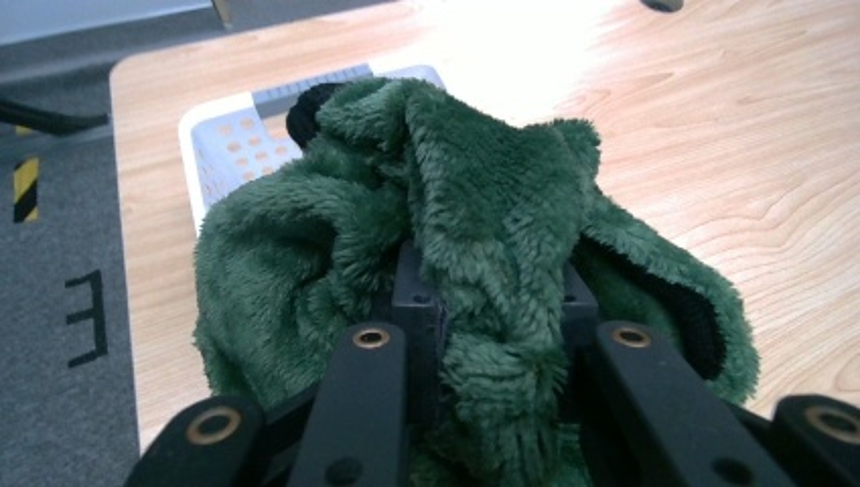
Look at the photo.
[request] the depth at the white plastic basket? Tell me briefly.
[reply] The white plastic basket appears at a camera distance of 29.0 centimeters.
